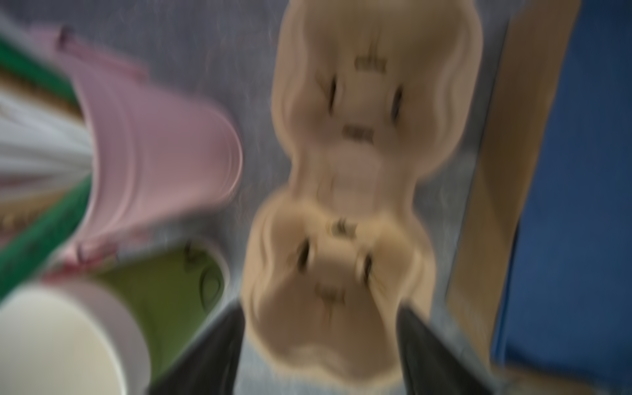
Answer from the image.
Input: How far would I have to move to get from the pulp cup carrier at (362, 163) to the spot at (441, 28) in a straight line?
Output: 7.7 cm.
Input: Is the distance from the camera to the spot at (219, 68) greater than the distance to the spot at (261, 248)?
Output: Yes.
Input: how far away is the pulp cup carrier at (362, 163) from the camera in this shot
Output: 12.2 cm.
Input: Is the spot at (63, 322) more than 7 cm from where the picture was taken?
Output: Yes.
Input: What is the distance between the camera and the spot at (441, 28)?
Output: 11.6 cm.
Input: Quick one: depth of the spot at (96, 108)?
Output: 8.6 cm.
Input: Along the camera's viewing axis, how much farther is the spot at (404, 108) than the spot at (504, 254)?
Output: 2.9 cm.
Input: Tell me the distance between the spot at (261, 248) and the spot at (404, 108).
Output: 12.3 cm.
